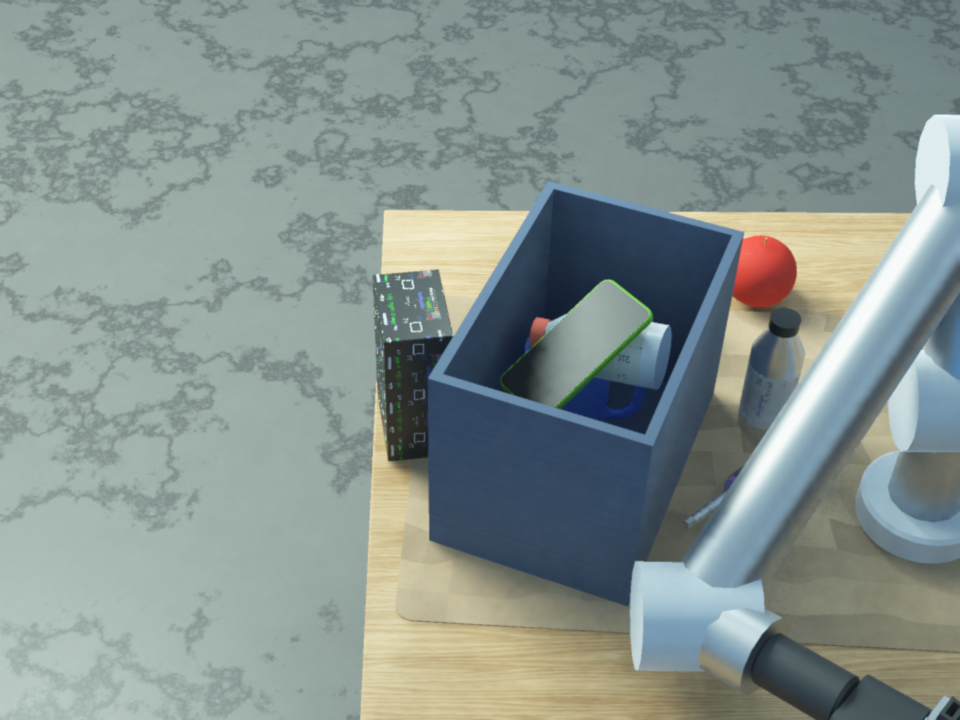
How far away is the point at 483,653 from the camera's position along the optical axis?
1.30 m

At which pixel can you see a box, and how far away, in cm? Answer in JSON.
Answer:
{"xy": [408, 355], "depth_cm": 136.4}

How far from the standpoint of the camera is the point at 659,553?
4.553 feet

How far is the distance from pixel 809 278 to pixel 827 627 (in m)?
0.49

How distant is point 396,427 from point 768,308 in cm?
47.7

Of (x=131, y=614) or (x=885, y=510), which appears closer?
(x=885, y=510)

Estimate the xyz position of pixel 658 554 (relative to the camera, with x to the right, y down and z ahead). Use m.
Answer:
(0.170, 0.185, 1.387)

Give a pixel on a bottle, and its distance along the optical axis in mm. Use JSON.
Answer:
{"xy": [771, 372], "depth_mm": 1430}

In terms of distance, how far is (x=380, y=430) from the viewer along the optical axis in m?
1.50

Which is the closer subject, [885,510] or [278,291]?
[885,510]

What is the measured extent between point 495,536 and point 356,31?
218.8cm

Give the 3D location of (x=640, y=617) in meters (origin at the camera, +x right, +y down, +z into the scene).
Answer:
(0.133, 0.213, 1.205)

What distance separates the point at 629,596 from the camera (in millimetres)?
1332

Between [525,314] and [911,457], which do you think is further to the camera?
[525,314]

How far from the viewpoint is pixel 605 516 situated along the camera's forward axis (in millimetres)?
1270

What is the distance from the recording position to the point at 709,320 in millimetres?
1319

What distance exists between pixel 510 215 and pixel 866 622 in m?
0.67

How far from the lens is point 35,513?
2.29 metres

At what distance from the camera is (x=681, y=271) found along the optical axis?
1.44m
